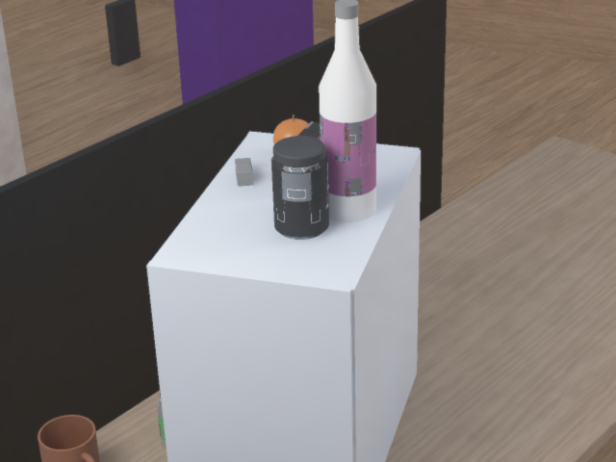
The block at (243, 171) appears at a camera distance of 1.80 metres.
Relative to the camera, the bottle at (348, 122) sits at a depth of 1.64 metres.
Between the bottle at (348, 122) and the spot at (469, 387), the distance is 0.63 metres.
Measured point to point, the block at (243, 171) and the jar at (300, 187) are 0.20 metres apart.
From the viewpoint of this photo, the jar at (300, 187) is 1.63 metres away.
